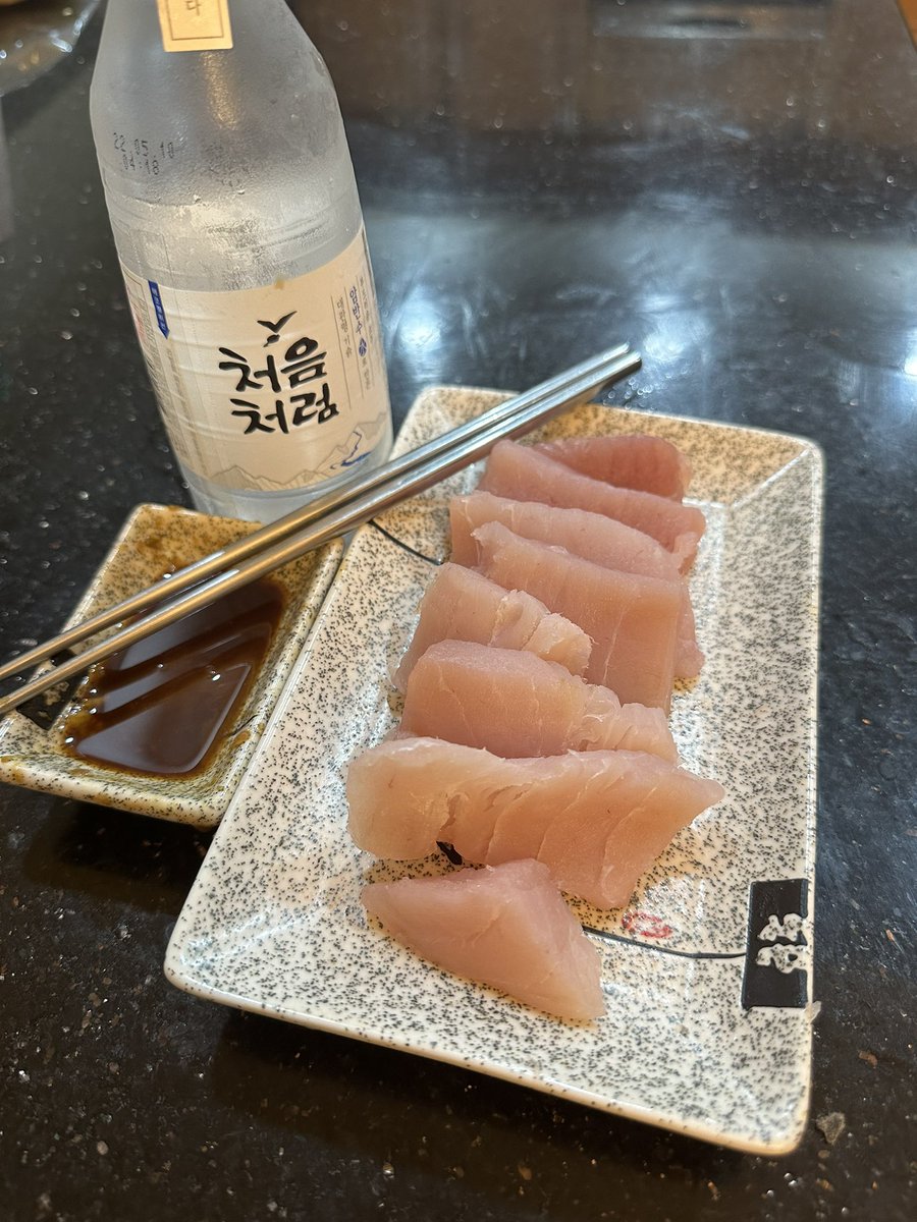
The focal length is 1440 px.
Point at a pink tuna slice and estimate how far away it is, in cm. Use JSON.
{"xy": [527, 808], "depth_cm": 34.0}
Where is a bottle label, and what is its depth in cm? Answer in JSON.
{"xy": [268, 374], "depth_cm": 39.0}
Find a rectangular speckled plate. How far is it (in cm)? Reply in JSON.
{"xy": [680, 914], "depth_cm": 34.7}
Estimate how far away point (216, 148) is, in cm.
37.4
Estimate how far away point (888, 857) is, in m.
0.371
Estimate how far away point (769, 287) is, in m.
0.569
